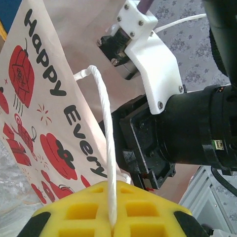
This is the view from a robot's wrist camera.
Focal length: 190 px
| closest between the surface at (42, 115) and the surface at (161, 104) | The surface at (161, 104) |
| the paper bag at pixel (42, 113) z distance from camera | 17 cm |
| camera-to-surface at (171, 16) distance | 62 cm |
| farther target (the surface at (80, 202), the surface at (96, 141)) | The surface at (96, 141) |
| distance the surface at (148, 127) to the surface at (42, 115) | 10 cm |
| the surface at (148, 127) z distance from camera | 14 cm |
